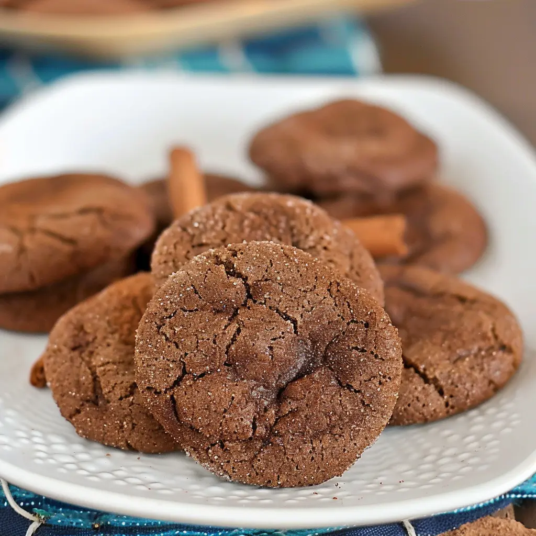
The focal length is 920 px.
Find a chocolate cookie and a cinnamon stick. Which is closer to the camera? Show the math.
Chocolate cookie: pixel (268, 364), depth: about 23.5 cm
Cinnamon stick: pixel (185, 182), depth: about 32.2 cm
Compare the depths: 23.5 < 32.2
Answer: chocolate cookie
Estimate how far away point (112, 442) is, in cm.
25.0
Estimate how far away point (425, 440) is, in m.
0.26
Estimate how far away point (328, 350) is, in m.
0.24
